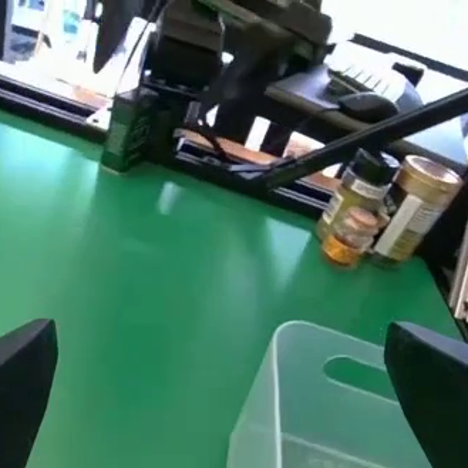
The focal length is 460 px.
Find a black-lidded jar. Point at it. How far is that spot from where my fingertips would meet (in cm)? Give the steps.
Where the fingertips would meet: pixel (210, 341), depth ≈ 11.0 cm
Black-lidded jar: pixel (370, 171), depth ≈ 45.8 cm
Forward = object depth - fingertip depth = 45.8 - 11.0 = 34.8 cm
Right of the fingertips ≈ 19.2 cm
Down from the fingertips ≈ -10.9 cm
Distance = √(forward² + right² + down²) = √(34.8² + 19.2² + (-10.9)²) = 41.2 cm
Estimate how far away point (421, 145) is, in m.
0.717
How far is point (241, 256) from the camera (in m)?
0.440
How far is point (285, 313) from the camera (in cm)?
38.9
